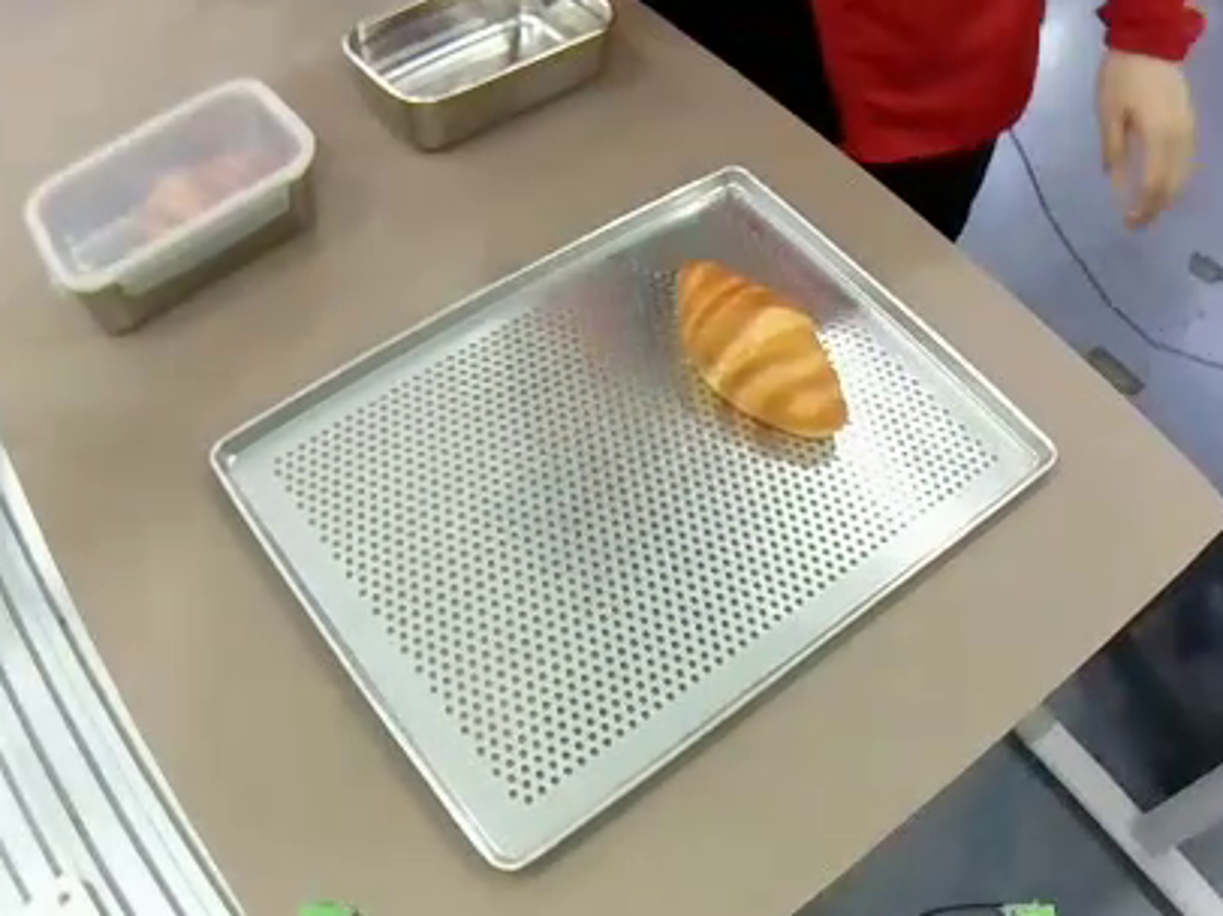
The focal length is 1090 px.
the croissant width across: 72 mm.
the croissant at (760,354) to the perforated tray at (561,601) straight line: 179 mm.
